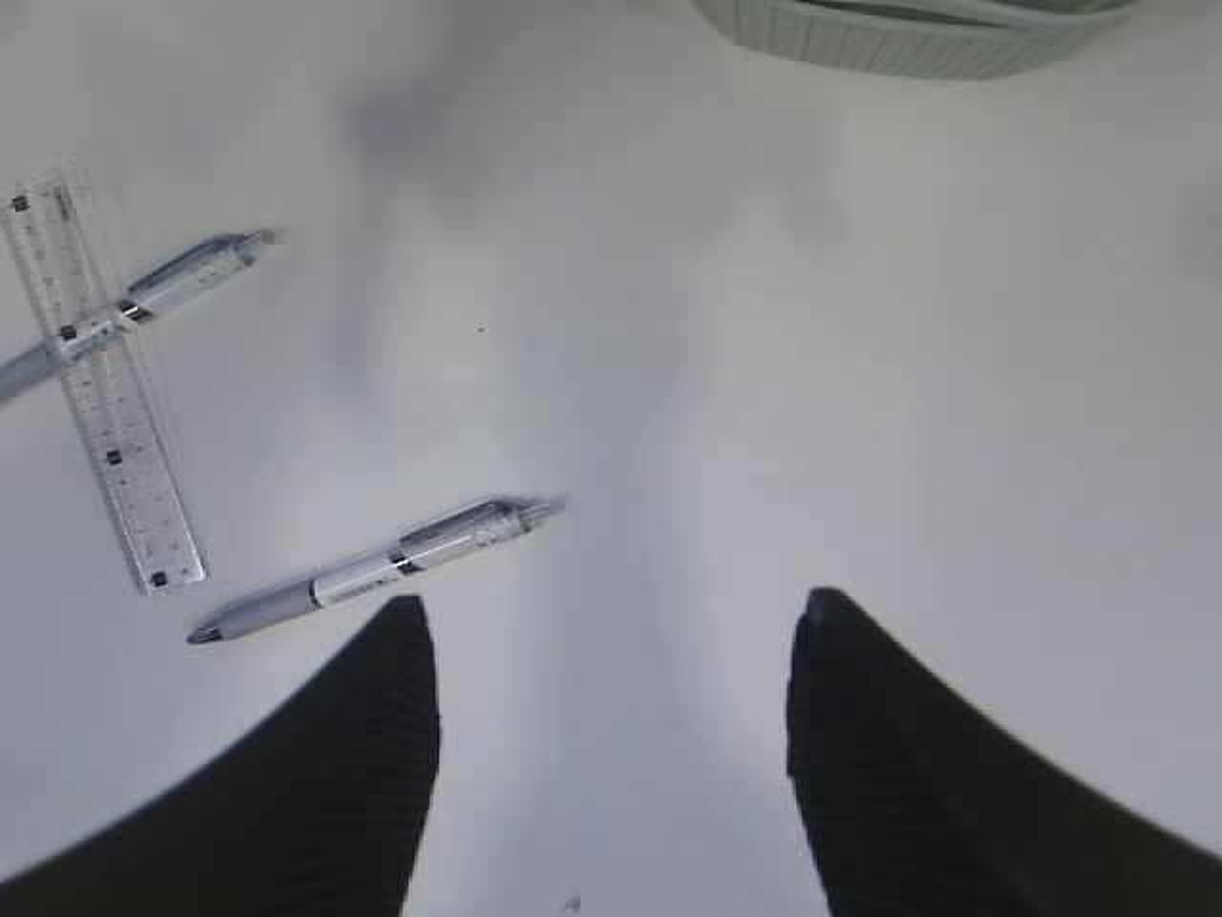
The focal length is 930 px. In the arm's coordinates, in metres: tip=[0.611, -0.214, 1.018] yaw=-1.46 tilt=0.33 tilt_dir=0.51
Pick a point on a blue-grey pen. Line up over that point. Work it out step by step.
Blue-grey pen: at (489, 524)
Where the gripper would land: (676, 418)
Error right in the image ≈ -0.068 m
Error up in the image ≈ -0.039 m
Image right, in the arm's axes = (cos(yaw), sin(yaw)) = (cos(-1.46), sin(-1.46)) = (0.111, -0.994)
Image up, in the arm's axes = (-sin(yaw), cos(yaw)) = (0.994, 0.111)
Move = error right × image right + error up × image up = -0.068 × (0.111, -0.994) + (-0.039) × (0.994, 0.111) = (-0.046, 0.063) m
New position = tip + move = (0.611, -0.214) + (-0.046, 0.063) = (0.565, -0.151) m
Length of the move = √((-0.046)² + 0.063²) = 0.078 m
Already lined up (within 0.02 m)? 0.078 ≥ 0.02, so no
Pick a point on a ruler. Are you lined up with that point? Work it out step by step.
Ruler: at (48, 211)
Where the gripper would land: (676, 418)
Error right in the image ≈ -0.245 m
Error up in the image ≈ 0.077 m
Image right, in the arm's axes = (cos(yaw), sin(yaw)) = (cos(-1.46), sin(-1.46)) = (0.111, -0.994)
Image up, in the arm's axes = (-sin(yaw), cos(yaw)) = (0.994, 0.111)
Move = error right × image right + error up × image up = -0.245 × (0.111, -0.994) + 0.077 × (0.994, 0.111) = (0.049, 0.252) m
New position = tip + move = (0.611, -0.214) + (0.049, 0.252) = (0.660, 0.038) m
Length of the move = √(0.049² + 0.252²) = 0.257 m
Lined up (within 0.02 m)? 0.257 ≥ 0.02, so no
